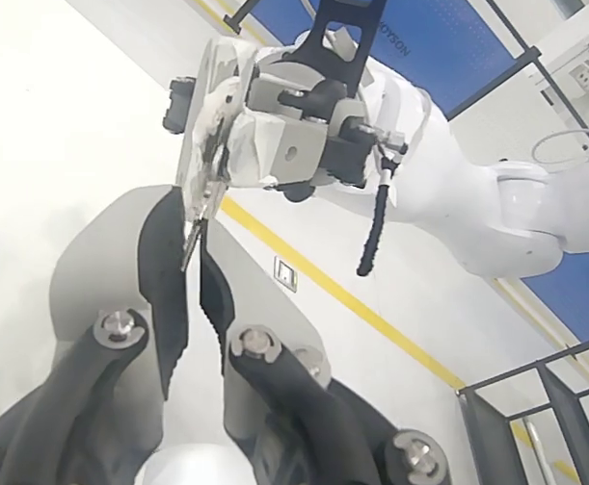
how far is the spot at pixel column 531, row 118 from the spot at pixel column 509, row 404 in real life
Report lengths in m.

1.81 meters.

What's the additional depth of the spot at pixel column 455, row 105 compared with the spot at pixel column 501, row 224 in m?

2.80 meters.

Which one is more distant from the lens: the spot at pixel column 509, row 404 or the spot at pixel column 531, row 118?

The spot at pixel column 531, row 118.

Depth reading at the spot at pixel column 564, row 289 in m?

4.36 meters.

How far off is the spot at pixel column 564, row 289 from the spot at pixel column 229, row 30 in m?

3.53 meters.

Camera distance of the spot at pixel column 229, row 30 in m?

2.81 meters.

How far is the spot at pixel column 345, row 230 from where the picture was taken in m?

2.51 meters.

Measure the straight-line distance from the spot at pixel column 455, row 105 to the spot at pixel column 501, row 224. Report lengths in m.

3.06 meters.

